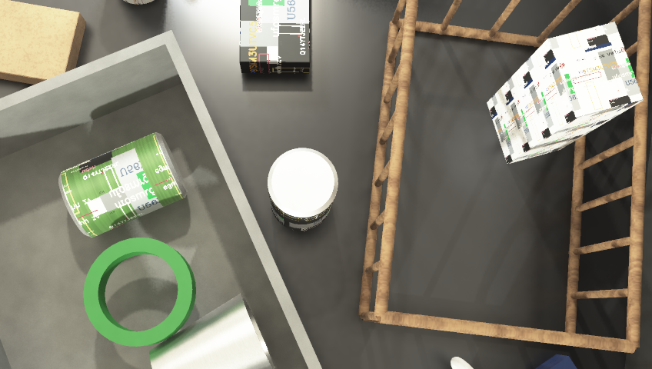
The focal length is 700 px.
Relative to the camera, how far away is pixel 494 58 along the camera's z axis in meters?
0.816

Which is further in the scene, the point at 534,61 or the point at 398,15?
the point at 398,15

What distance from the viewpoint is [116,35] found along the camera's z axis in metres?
0.796

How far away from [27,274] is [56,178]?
0.345 feet

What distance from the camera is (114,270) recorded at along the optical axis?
2.452 feet

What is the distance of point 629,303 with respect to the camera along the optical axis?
62.3 cm

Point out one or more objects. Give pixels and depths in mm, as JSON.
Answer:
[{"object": "can", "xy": [302, 188], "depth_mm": 653}, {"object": "box", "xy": [563, 92], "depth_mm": 613}]

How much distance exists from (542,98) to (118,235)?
45.5 cm

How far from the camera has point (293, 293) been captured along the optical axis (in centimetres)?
75.6

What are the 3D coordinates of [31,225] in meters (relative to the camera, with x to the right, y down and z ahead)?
(-0.314, 0.044, 0.751)

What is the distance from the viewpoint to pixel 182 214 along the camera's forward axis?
762 millimetres

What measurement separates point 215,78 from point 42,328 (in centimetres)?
32.5

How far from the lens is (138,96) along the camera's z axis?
2.516 ft

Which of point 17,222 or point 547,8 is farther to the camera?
point 547,8

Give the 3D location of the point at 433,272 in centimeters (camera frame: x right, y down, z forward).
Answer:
(11.7, 9.6, 76.8)

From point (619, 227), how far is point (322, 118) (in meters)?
0.354

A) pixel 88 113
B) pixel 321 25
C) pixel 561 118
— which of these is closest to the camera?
pixel 561 118

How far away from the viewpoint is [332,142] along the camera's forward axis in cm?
78.8
